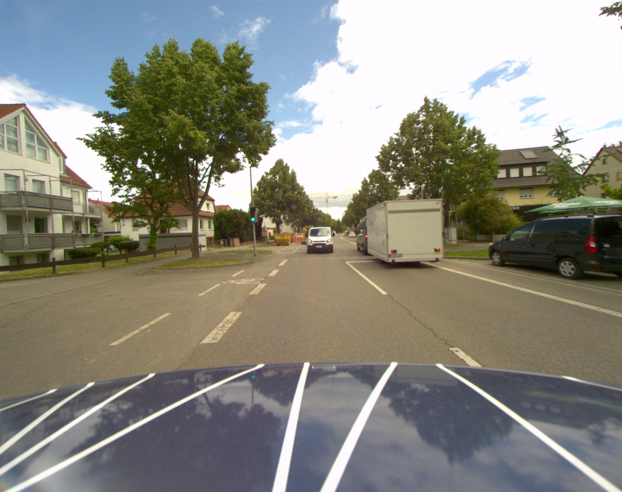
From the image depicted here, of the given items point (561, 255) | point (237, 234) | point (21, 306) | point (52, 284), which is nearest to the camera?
point (21, 306)

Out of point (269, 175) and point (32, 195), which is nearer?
point (32, 195)

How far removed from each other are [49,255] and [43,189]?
496cm

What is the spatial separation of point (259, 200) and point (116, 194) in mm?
24764

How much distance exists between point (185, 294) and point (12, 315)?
3.61 metres

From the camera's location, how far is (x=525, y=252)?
8847 mm

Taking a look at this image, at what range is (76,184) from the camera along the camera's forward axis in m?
22.8

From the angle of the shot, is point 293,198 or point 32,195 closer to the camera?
point 32,195

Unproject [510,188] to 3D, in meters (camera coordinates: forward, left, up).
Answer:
(32.86, -25.24, 7.30)

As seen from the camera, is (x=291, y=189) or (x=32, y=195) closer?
(x=32, y=195)

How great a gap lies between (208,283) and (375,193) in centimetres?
3533

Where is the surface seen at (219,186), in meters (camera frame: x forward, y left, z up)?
(16.48, 5.99, 3.84)

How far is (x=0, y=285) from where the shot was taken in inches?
421

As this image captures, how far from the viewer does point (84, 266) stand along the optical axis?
38.7 feet

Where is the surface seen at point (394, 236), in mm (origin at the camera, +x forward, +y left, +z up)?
(9689, -3107, 357)

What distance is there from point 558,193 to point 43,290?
40.3 m

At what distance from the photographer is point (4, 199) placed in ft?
52.2

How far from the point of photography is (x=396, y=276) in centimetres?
943

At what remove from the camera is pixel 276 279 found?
948cm

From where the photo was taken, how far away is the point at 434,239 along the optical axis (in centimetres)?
965

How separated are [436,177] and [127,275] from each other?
19.1 m

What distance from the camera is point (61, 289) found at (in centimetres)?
866

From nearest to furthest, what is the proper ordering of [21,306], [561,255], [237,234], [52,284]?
1. [21,306]
2. [561,255]
3. [52,284]
4. [237,234]
